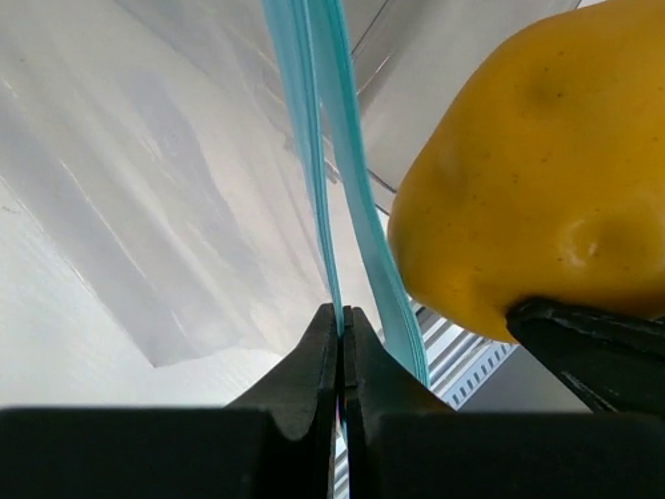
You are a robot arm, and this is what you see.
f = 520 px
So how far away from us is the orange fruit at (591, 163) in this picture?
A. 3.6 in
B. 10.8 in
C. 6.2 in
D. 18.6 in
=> A
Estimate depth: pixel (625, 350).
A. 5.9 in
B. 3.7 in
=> B
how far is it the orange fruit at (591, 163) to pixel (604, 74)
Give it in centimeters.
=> 1.5 cm
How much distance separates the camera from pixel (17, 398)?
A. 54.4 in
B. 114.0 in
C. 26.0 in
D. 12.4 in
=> D
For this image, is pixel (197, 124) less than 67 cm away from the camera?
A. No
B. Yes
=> B
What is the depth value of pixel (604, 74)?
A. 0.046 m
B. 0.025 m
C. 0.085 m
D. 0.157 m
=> C
